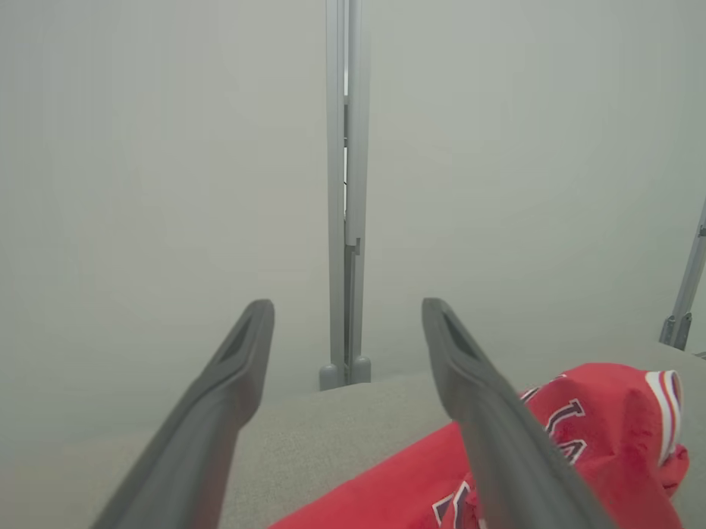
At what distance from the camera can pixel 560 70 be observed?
2.403 ft

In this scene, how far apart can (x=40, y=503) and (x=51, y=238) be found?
386mm

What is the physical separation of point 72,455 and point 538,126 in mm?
898

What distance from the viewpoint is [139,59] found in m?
0.517

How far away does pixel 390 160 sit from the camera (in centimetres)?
69.0

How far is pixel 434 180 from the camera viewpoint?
28.55 inches

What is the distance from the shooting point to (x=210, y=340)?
663mm

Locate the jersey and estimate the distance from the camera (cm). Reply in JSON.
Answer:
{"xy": [615, 431], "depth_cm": 24.0}

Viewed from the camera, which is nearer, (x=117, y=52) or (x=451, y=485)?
(x=451, y=485)

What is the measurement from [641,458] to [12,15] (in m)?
0.799

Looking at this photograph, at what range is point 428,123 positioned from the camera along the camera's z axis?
690 millimetres

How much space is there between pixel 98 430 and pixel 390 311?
56.9 centimetres

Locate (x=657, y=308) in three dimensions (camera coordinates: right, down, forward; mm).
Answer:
(837, 123, 1010)

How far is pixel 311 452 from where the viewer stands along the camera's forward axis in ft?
1.170

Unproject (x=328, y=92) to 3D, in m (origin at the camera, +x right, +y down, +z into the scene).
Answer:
(-0.041, -0.285, 0.617)

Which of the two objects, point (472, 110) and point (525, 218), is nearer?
point (472, 110)

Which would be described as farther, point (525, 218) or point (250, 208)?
point (525, 218)

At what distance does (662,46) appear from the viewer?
780mm
